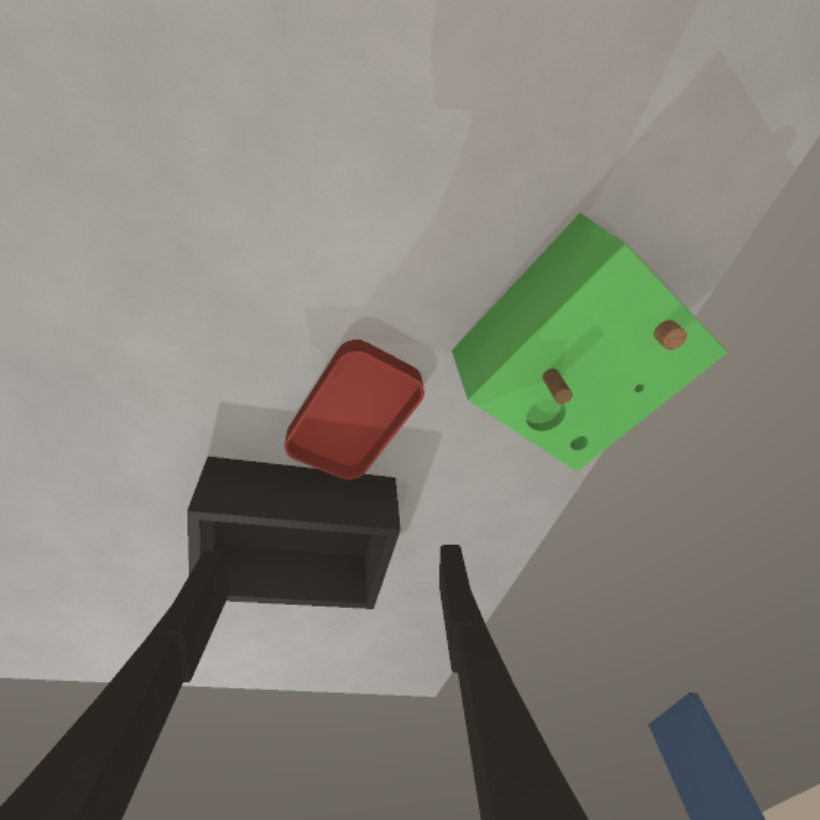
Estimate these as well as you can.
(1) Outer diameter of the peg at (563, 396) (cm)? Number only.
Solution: 0.9
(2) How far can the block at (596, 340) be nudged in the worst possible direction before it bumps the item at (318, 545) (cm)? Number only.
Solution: 10.8
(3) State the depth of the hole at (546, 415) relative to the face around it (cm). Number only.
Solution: 0.7
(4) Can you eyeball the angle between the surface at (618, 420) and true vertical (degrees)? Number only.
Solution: 90
